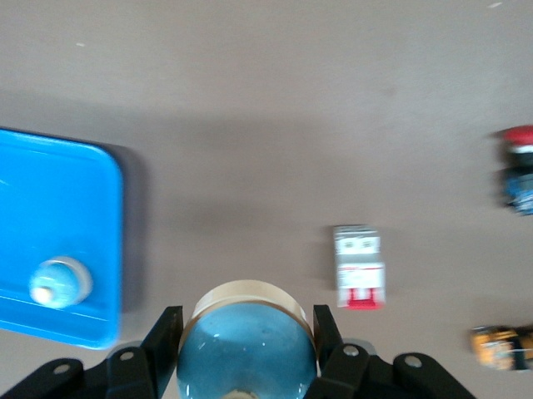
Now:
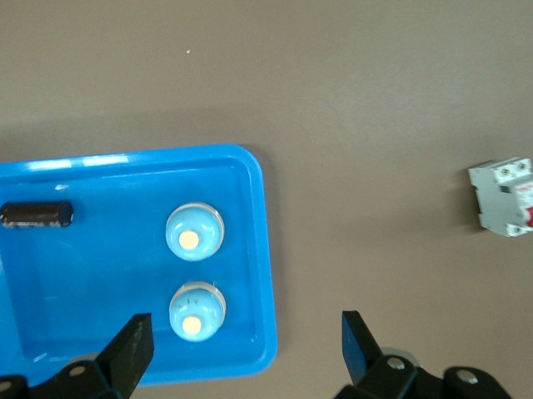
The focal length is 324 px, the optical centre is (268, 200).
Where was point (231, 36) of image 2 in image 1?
[121, 36]
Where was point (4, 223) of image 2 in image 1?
out of view
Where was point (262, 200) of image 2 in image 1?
[117, 205]
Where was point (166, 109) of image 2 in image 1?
[56, 94]
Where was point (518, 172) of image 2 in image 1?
[362, 248]
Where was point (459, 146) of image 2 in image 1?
[331, 201]
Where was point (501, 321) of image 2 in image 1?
hidden
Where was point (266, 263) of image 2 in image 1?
[115, 261]
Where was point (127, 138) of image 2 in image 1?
[20, 113]
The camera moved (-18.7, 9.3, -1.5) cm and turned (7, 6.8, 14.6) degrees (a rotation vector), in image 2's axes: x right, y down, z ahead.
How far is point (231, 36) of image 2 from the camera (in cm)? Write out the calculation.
In image 1: (121, 36)
Lens distortion: small
Without the rotation = (121, 36) rotated by (-7, -6.8, -14.6) degrees = (47, 120)
Disparity in x = 47 - 231 = -184 px
Pixels from centre = 47 - 268 = -221 px
Depth = (focal length × move right - pixels from centre × move ahead) / disparity = (324 × (-18.7) - (-221) × (-1.5)) / (-184) = (-6058.8 - 331.5) / (-184) = -6390.3 / (-184) = 34.7 cm
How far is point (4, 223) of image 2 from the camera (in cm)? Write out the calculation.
In image 1: out of view, so can't triangulate
Depth ≈ 33.4 cm
